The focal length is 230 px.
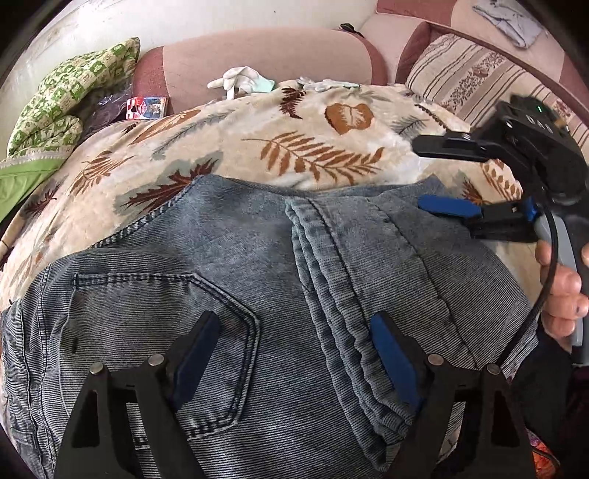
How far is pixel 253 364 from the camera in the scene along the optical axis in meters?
0.11

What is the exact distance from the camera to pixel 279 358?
0.11 m

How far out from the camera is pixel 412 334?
106 mm

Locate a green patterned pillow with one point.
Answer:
(74,96)

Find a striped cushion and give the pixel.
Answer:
[471, 81]

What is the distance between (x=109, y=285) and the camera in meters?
0.11

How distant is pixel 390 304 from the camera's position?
0.381 feet

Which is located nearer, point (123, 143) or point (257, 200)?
point (257, 200)

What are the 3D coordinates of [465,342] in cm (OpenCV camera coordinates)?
(10.2, 5.3, 9.7)

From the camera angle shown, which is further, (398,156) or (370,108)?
(370,108)

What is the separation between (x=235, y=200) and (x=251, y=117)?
0.26m

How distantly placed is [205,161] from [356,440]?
0.31 metres

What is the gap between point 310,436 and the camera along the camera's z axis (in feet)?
0.28

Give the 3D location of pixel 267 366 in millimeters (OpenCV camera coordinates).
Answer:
(-13, 58, 106)

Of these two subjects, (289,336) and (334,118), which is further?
(334,118)

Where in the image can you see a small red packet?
(145,107)

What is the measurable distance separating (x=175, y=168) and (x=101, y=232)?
0.12 m

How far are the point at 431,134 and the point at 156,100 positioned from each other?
62.0 cm

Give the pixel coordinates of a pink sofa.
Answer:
(257,55)

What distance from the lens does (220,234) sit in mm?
153

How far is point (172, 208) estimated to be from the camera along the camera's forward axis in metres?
0.17

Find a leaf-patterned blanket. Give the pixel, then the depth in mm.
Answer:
(294, 147), 273 mm
